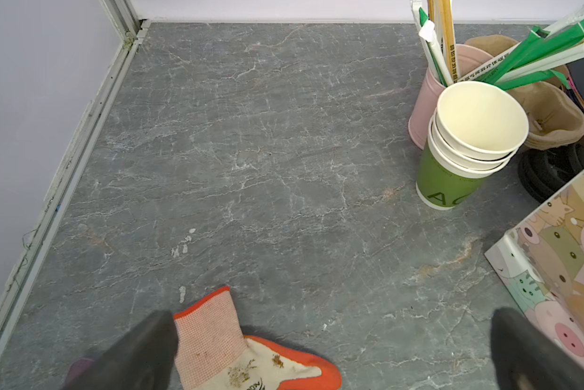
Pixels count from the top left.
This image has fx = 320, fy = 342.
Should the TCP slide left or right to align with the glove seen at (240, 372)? left
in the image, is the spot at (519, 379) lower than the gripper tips yes
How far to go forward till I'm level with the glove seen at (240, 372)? 11.4 cm
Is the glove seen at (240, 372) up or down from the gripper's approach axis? down
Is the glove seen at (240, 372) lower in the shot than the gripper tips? yes
